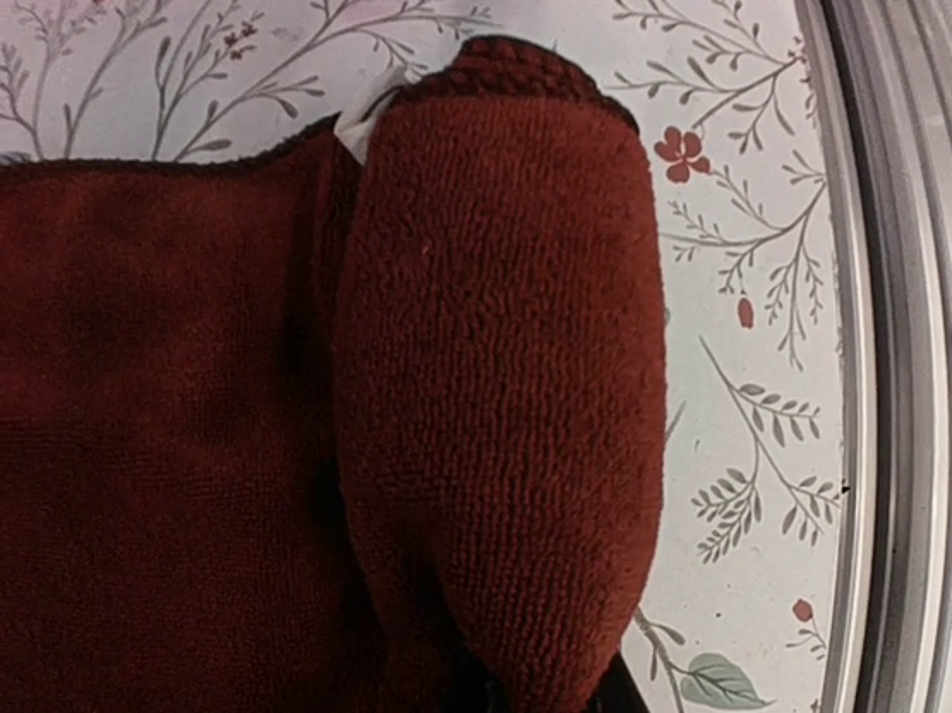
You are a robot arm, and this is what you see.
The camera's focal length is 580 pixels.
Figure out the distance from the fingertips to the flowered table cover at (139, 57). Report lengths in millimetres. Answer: About 175 mm from the flowered table cover at (139, 57).
